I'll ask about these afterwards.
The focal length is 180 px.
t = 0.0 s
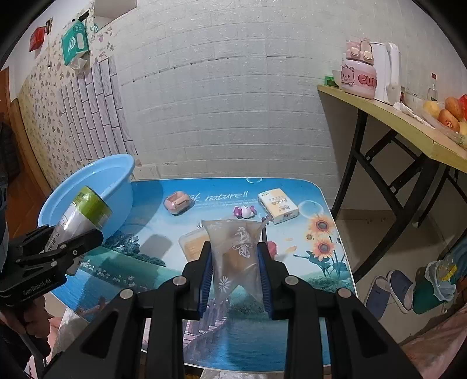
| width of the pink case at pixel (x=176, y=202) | 0.05 meters. |
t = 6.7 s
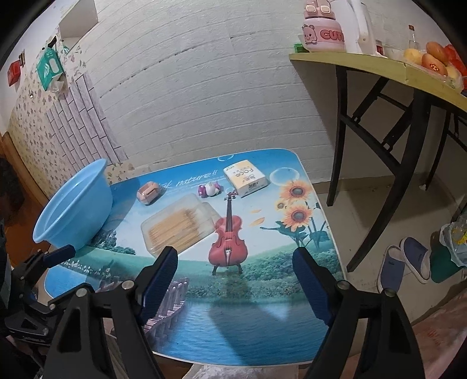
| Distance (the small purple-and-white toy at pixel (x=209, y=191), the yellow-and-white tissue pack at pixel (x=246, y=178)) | 0.06 meters. |
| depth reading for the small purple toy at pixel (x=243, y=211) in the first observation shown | 0.29 meters. |
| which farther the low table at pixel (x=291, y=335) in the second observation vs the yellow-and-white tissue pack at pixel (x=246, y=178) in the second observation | The yellow-and-white tissue pack. |
